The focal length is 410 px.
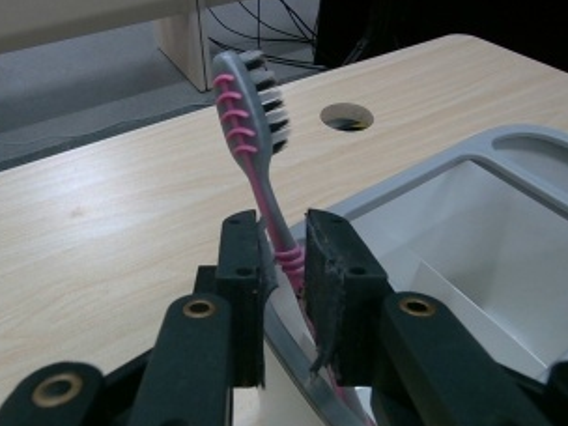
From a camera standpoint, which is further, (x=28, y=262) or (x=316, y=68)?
(x=316, y=68)

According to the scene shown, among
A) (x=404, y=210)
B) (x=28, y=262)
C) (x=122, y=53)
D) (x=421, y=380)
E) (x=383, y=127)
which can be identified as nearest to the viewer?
(x=421, y=380)

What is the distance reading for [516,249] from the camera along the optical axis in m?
0.19

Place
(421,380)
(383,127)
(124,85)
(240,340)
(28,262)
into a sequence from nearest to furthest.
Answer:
(421,380), (240,340), (28,262), (383,127), (124,85)

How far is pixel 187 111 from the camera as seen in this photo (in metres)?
1.56

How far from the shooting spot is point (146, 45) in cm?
195.8

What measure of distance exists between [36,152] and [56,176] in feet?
4.08

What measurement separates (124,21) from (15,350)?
1.41 meters

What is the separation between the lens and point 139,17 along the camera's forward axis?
1374 mm

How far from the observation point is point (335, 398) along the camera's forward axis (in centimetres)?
7.8

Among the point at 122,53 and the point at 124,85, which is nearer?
the point at 124,85

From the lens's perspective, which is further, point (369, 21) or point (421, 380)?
point (369, 21)

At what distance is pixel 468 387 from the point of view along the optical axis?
5.4cm

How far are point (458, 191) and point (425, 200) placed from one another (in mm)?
19

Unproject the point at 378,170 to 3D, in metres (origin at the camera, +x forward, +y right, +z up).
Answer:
(0.337, 0.076, 0.034)

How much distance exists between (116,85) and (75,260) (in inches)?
64.62

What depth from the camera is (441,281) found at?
0.20 meters

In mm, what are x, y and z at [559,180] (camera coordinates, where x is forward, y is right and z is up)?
(175, 112, 13)

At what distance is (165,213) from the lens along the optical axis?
0.29 metres

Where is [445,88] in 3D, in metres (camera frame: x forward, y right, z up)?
(0.434, 0.166, 0.129)

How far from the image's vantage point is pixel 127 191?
0.31m

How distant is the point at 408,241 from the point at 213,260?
12.9 centimetres

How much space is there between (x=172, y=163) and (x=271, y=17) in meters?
1.88
